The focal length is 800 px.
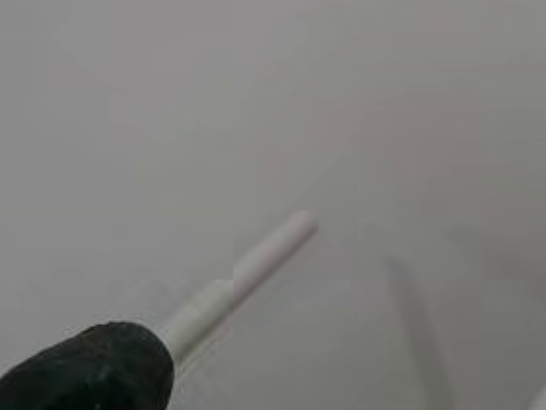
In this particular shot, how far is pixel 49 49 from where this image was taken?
3.040 ft

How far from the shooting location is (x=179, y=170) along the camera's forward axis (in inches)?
34.60

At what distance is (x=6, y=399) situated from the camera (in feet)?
0.257

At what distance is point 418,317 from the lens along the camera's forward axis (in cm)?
78.6

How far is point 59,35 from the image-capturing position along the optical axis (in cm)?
91.3

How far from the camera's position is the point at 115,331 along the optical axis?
98 millimetres

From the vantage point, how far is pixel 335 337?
2.744 ft

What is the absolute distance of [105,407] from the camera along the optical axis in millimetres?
81

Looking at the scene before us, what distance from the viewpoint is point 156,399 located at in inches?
3.76
